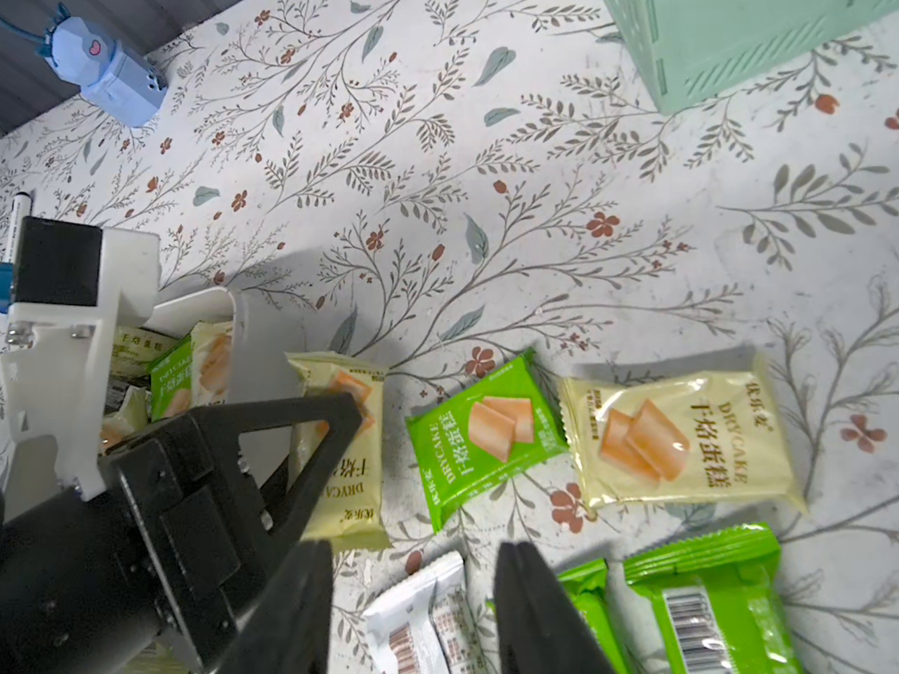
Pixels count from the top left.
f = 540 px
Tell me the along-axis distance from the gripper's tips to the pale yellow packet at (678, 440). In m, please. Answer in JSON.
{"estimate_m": 0.100}

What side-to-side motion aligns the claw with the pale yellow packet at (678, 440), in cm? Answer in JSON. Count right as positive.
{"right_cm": 10.3}

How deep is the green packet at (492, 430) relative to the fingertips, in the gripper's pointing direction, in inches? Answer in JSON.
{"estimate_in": 5.1}

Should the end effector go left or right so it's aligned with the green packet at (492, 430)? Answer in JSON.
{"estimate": "right"}

